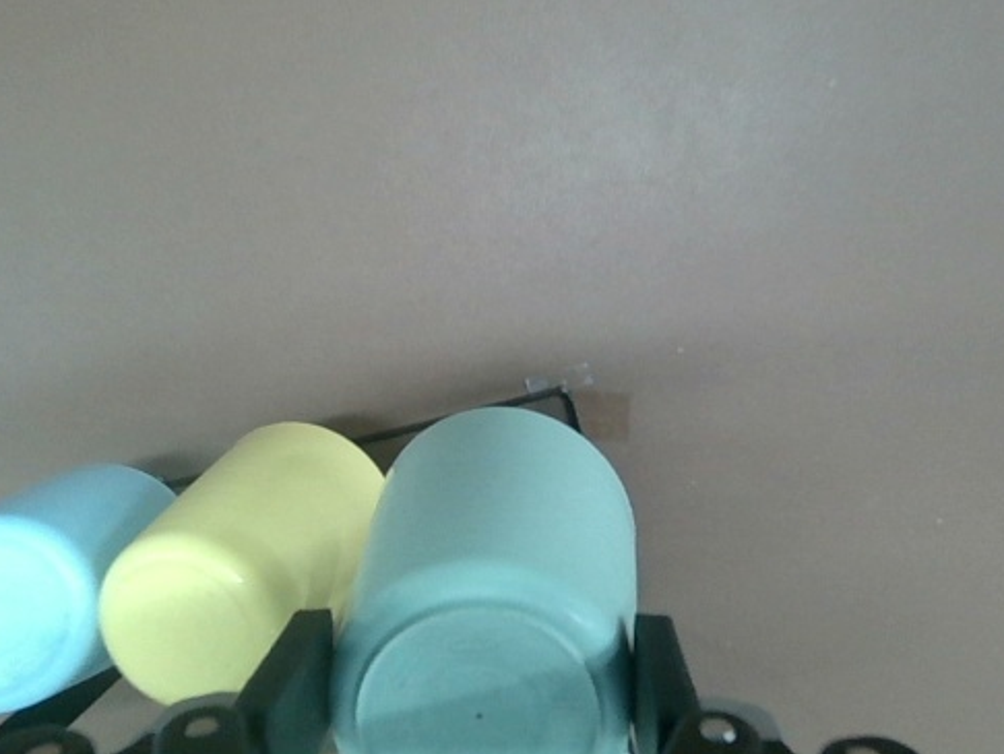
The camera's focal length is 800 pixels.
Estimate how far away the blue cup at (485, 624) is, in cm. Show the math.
Real size ~ 5.2 cm
Edge pixels: (348, 616), (626, 634)
Size in the image = sqrt((626 - 348)**2 + (634 - 616)**2) = 279 px
Distance = focal length * real size / size in the image = 800 * 5.2 / 279 = 14.9 cm
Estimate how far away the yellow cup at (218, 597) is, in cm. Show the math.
Real size ~ 10.3 cm
Edge pixels: (131, 681), (367, 455)
Size in the image = sqrt((367 - 131)**2 + (681 - 455)**2) = 327 px
Distance = focal length * real size / size in the image = 800 * 10.3 / 327 = 25.2 cm
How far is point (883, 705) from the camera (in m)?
0.396
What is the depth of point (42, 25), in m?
0.352
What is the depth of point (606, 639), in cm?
14.5
